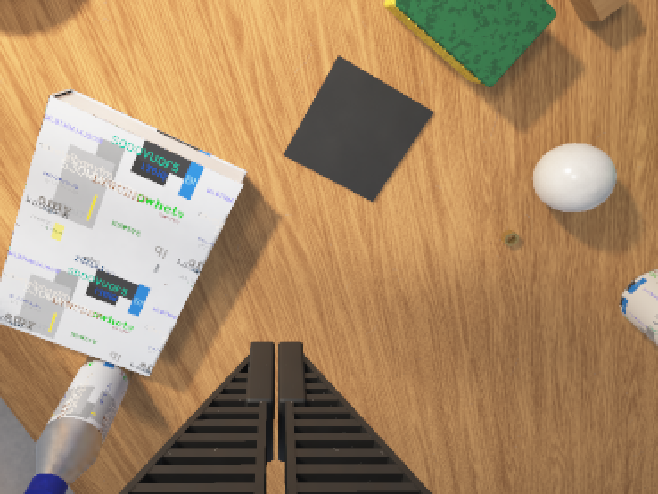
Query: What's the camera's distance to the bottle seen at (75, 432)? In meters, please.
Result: 0.368 m
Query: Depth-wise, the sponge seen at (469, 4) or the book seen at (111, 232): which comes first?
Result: The sponge
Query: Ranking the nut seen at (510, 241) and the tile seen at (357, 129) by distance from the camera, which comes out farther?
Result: The nut
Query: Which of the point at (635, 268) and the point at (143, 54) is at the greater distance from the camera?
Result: The point at (635, 268)
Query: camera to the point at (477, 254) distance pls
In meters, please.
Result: 0.430 m
